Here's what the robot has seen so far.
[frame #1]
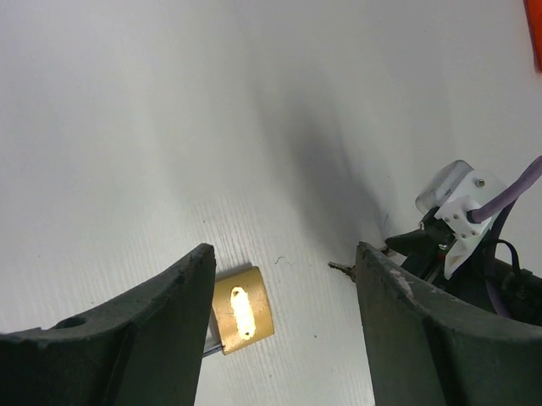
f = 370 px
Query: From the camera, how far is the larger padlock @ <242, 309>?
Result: Around 32.1 cm.
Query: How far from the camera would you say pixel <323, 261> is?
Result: Around 37.3 cm.
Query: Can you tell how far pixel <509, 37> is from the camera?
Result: Around 48.5 cm.
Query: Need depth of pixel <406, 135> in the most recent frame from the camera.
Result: Around 41.4 cm.
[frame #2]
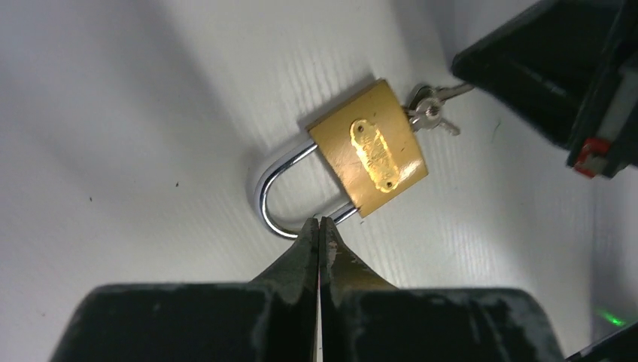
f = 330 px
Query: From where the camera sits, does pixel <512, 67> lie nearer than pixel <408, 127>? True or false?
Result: True.
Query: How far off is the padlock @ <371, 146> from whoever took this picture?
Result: Around 17.8 cm.
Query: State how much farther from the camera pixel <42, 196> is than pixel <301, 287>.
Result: Around 8.4 cm.
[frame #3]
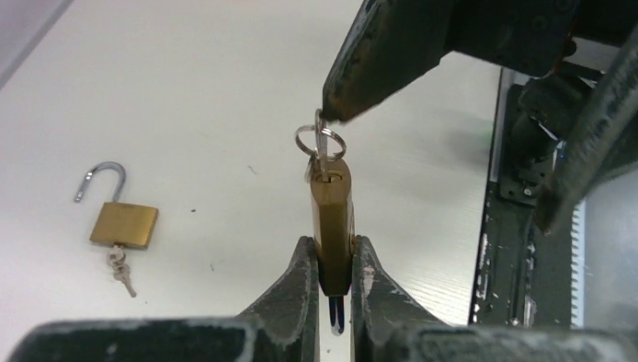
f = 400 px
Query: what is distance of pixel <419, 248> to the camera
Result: Around 48.4 cm.
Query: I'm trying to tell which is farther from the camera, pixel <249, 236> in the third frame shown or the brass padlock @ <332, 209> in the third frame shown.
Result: Pixel <249, 236> in the third frame shown.
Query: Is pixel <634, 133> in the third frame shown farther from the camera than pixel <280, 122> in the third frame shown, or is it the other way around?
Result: Pixel <280, 122> in the third frame shown.
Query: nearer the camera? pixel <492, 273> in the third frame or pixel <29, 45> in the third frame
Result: Pixel <492, 273> in the third frame.
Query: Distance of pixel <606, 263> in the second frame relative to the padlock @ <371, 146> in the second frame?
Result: Around 29.7 cm.
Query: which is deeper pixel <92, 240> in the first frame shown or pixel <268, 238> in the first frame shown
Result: Pixel <268, 238> in the first frame shown.
